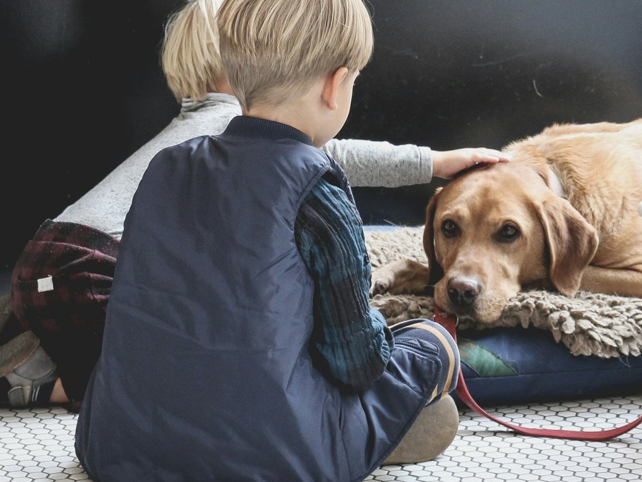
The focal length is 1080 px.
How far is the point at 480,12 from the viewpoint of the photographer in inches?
139

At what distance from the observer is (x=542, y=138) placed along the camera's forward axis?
2991 mm

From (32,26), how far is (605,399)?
6.39ft

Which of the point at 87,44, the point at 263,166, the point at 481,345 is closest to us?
the point at 263,166

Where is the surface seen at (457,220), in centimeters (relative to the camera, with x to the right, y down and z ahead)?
(33, -5, 256)

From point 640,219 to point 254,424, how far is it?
138cm

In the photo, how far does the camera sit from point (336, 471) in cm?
179

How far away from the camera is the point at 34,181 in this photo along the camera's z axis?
328cm

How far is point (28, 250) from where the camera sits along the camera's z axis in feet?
8.18

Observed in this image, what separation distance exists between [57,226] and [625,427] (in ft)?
4.37

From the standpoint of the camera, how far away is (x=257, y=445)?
171 centimetres

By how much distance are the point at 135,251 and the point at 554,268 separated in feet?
3.85

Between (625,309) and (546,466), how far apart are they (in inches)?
22.5

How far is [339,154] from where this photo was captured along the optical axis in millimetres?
2616

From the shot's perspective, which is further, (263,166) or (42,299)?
(42,299)

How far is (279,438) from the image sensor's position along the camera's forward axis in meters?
1.71

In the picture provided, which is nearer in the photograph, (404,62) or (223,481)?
(223,481)

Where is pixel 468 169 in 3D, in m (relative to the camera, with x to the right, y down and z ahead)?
(0.37, -0.18, 2.70)

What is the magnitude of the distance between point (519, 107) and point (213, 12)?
1.35 m

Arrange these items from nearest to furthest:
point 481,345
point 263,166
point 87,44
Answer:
point 263,166 < point 481,345 < point 87,44

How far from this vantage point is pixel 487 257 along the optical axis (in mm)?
2513

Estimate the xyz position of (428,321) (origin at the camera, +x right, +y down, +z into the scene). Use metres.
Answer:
(0.21, 0.15, 2.07)

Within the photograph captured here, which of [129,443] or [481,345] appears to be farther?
[481,345]
